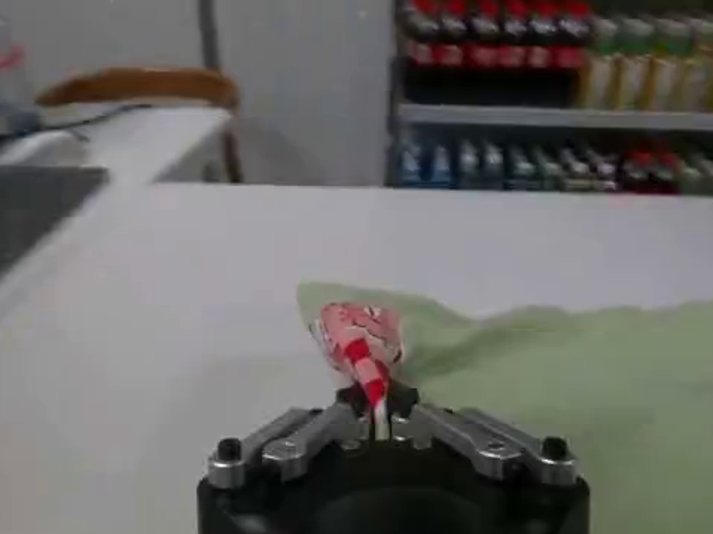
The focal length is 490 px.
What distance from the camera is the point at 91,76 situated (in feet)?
4.779

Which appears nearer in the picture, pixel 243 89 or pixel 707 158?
pixel 707 158

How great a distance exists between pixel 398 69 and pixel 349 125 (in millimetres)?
737

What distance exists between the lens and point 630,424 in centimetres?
28.6

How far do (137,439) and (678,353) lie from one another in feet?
1.167

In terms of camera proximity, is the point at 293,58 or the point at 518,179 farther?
the point at 293,58

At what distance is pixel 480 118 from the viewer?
1.229m

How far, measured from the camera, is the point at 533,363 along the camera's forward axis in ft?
1.084

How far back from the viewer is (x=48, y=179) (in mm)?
588

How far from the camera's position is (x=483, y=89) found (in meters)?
1.256

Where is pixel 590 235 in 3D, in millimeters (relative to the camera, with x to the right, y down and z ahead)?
(234, -31, 496)

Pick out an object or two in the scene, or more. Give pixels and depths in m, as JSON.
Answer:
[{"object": "shirt", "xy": [569, 397], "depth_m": 0.304}]

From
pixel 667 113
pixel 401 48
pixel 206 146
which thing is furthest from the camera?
pixel 667 113

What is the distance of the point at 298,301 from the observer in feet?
1.278

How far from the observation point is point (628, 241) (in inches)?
19.08

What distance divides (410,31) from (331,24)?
0.562 metres

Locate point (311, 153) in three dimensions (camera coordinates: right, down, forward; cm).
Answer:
(-17.5, -44.0, 191.9)

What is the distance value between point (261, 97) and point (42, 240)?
1.477 meters
